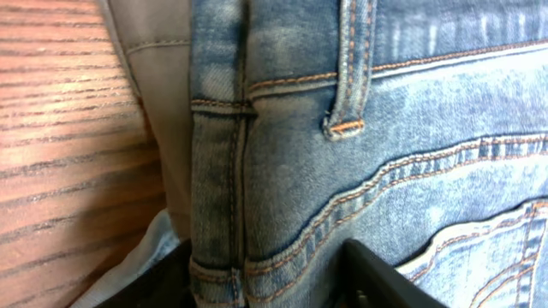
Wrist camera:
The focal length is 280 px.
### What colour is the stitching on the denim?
The stitching is mostly orange-brown.

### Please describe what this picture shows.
A close-up of folded denim with stitched seams lies on a wood-grain surface, with dark, blurry gripper tips at the bottom edge.

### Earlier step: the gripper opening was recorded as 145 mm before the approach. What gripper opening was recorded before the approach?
145 mm

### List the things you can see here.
Denim jeans, greyish-brown fabric, wood-grain surface, dark gripper tips

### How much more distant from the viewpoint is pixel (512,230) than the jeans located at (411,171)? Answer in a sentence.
Subtracting the depth of the jeans located at (411,171) from that of pixel (512,230) gives 2.8 cm.

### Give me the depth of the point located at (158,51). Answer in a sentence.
Relative to the camera, the point located at (158,51) sits at a depth of 8.5 cm.

